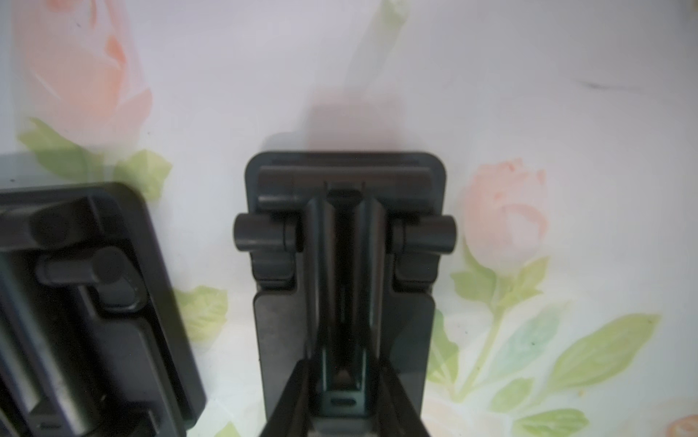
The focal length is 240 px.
What's the range from the camera to pixel (410, 227)? Round it.
=> Looks like 8 centimeters.
Depth to pixel (155, 201), please. Round it.
=> 10 centimeters.
Say which is more distant from the camera: pixel (425, 370) or pixel (171, 37).
=> I'd go with pixel (425, 370).
